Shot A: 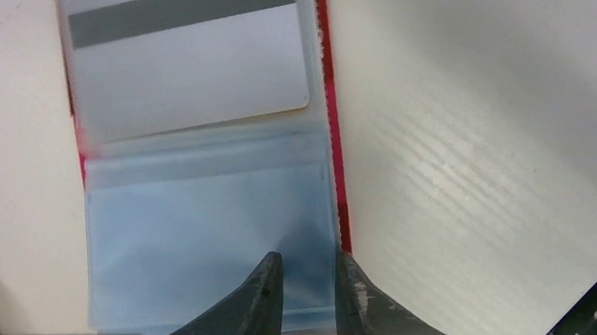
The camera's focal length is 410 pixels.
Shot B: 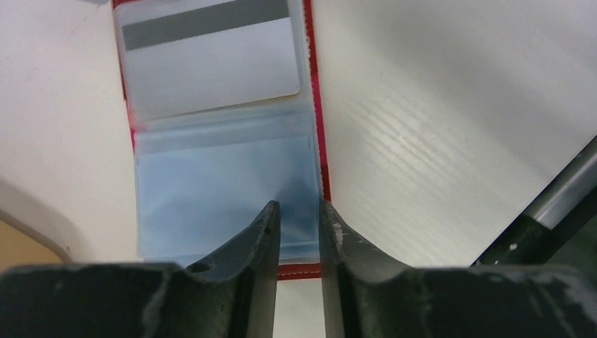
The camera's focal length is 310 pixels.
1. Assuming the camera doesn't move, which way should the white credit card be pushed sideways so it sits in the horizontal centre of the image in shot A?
right
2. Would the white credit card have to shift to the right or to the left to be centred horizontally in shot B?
right
